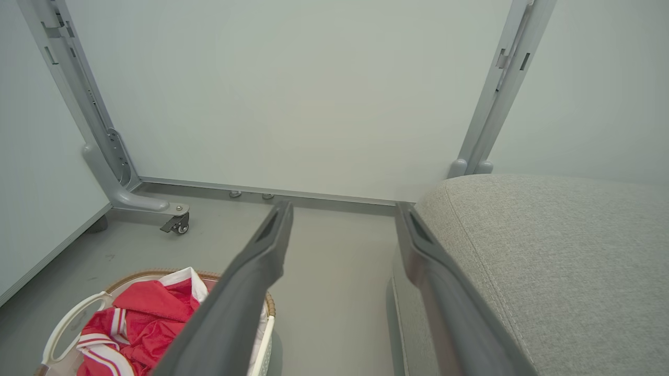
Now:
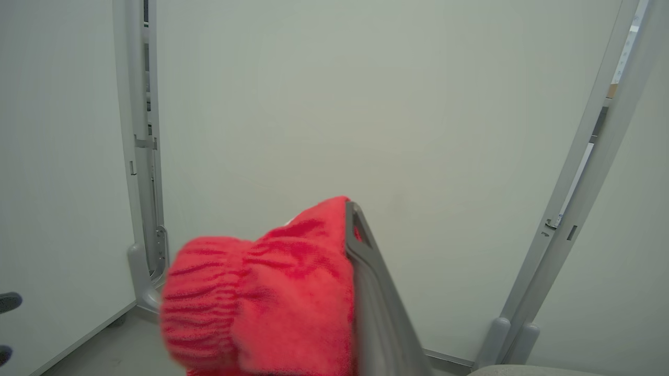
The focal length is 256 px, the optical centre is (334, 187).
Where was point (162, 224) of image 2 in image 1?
[111, 127]
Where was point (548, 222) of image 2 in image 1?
[502, 52]
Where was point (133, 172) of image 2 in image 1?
[53, 61]
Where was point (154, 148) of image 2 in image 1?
[71, 35]
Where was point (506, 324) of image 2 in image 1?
[463, 164]
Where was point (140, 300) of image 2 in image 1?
[115, 202]
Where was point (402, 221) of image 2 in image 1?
[361, 74]
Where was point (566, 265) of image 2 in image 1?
[518, 97]
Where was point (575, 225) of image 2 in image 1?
[528, 53]
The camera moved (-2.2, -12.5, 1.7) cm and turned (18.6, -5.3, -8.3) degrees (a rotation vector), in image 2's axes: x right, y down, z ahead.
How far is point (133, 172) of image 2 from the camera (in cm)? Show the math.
Same point in image 1: (53, 61)
Lens distortion: too large to triangulate
Depth ≈ 60.2 cm
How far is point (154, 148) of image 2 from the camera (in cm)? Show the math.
Same point in image 1: (71, 35)
Lens distortion: too large to triangulate
Depth ≈ 69.1 cm
